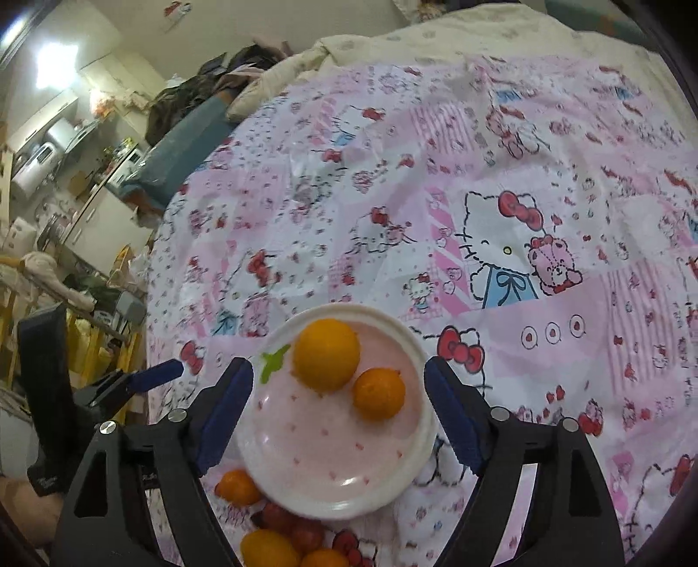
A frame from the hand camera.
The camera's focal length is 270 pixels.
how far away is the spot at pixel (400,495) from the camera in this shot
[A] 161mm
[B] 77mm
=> [A] 161mm
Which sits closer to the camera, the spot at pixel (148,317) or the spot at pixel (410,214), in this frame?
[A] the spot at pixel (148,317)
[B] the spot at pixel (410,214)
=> [B] the spot at pixel (410,214)
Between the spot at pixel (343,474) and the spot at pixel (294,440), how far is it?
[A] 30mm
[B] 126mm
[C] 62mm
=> [C] 62mm
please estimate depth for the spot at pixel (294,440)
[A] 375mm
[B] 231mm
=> [B] 231mm
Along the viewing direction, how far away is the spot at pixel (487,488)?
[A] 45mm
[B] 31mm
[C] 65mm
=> [A] 45mm
